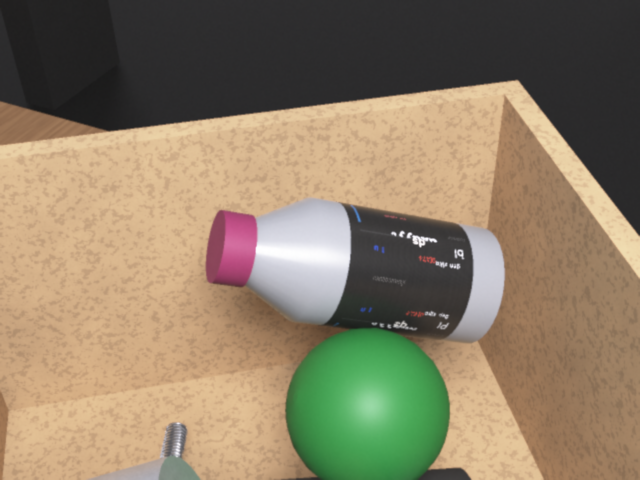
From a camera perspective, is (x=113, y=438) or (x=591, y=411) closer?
(x=591, y=411)

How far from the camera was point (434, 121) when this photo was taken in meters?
0.425

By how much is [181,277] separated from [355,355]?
154 mm

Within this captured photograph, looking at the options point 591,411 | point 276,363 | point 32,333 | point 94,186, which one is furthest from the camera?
point 276,363

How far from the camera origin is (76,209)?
41.5 cm

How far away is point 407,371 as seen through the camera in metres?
0.328

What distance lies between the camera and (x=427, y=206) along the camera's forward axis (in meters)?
0.459

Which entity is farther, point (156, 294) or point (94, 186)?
point (156, 294)

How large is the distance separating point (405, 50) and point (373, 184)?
191.7 centimetres

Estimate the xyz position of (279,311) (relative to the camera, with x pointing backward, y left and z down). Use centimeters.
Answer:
(-35.4, 1.7, 2.9)

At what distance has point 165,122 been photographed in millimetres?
2038

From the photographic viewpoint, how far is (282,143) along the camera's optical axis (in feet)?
1.362

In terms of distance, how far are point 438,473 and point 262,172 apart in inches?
6.45

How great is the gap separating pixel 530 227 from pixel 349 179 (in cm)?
9.2

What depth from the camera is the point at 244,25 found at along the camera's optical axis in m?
2.425

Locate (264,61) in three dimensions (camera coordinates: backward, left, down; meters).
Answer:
(-2.259, 0.145, -0.468)

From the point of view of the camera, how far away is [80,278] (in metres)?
0.442

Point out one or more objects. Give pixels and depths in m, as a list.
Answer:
- bottle (362, 268): 0.340 m
